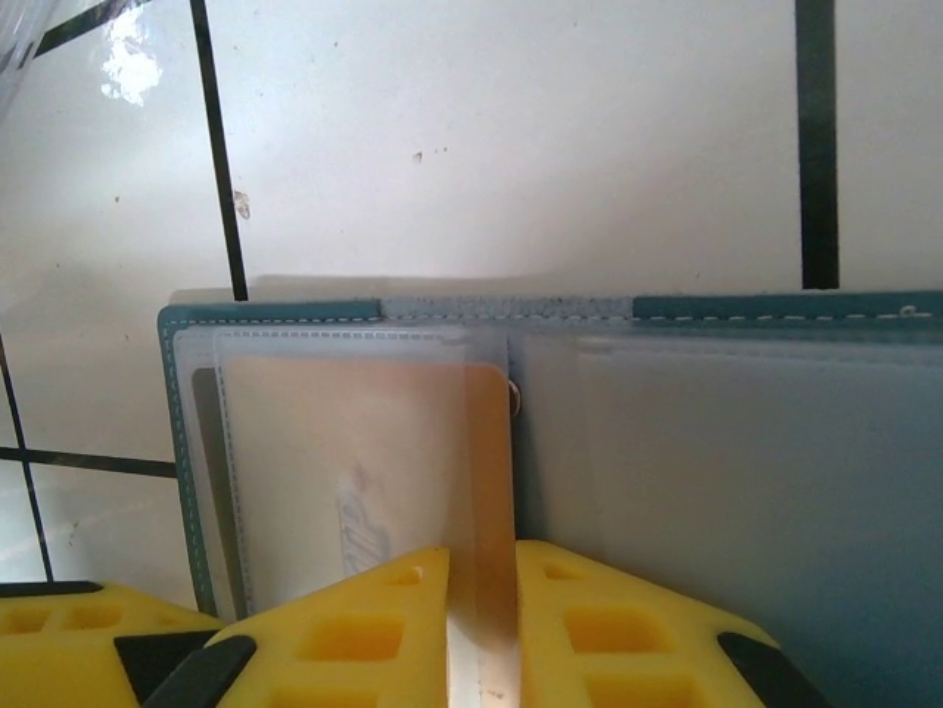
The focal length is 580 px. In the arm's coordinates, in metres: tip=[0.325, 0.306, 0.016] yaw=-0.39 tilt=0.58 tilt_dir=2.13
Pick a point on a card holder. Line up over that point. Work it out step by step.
Card holder: pixel (766, 313)
Going straight down, the gripper lands at: (483, 575)
Gap right in the picture ≈ 0.039 m
Gap up in the picture ≈ 0.042 m
Picture right, in the arm's axes = (cos(yaw), sin(yaw)) = (cos(-0.39), sin(-0.39)) = (0.925, -0.380)
Picture up, in the arm's axes = (-sin(yaw), cos(yaw)) = (0.380, 0.925)
Move = gap right * picture right + gap up * picture up = 0.039 * (0.925, -0.380) + 0.042 * (0.380, 0.925) = (0.052, 0.024) m
Goal = tip + move = (0.325, 0.306) + (0.052, 0.024) = (0.377, 0.330) m
Distance to move = sqrt(0.052^2 + 0.024^2) = 0.057 m
Lined up before moving (within 0.02 m)? 0.057 >= 0.02, so no
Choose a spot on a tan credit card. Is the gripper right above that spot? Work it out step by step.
Tan credit card: pixel (354, 457)
Going straight down, the gripper lands at: (483, 575)
Gap right in the picture ≈ -0.019 m
Gap up in the picture ≈ 0.018 m
Picture right, in the arm's axes = (cos(yaw), sin(yaw)) = (cos(-0.39), sin(-0.39)) = (0.925, -0.380)
Picture up, in the arm's axes = (-sin(yaw), cos(yaw)) = (0.380, 0.925)
Move = gap right * picture right + gap up * picture up = -0.019 * (0.925, -0.380) + 0.018 * (0.380, 0.925) = (-0.011, 0.024) m
Goal = tip + move = (0.325, 0.306) + (-0.011, 0.024) = (0.314, 0.330) m
Distance to move = sqrt((-0.011)^2 + 0.024^2) = 0.026 m
Lined up (within 0.02 m)? 0.026 >= 0.02, so no
